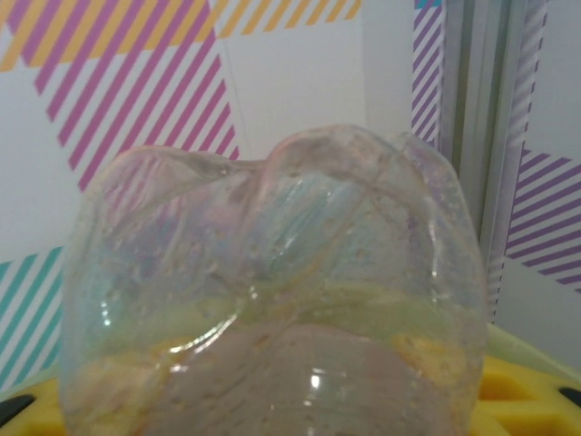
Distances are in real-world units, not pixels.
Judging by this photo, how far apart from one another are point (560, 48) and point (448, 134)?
0.08 m

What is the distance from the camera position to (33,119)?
16.7 centimetres

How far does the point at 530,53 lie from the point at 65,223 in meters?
0.29

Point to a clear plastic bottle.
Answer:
(273, 291)

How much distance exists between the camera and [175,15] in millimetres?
173

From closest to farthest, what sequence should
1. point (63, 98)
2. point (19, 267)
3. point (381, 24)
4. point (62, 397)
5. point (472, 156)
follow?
1. point (62, 397)
2. point (63, 98)
3. point (19, 267)
4. point (381, 24)
5. point (472, 156)

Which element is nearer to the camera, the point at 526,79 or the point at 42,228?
the point at 42,228

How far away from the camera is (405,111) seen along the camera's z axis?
24.5cm

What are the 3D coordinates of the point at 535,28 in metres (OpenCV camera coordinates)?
(0.149, -0.114, 0.211)

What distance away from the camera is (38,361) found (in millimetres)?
212

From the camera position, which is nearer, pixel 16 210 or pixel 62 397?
pixel 62 397

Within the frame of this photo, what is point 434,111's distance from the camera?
0.835ft

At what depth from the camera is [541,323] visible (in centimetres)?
26.8

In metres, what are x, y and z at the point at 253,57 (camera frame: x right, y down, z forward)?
(-0.018, -0.088, 0.194)

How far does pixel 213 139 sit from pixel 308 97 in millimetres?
62

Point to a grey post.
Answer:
(481,136)

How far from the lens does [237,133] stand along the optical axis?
0.677ft

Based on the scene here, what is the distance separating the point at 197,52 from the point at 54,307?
164mm

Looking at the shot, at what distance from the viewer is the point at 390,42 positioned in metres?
0.22
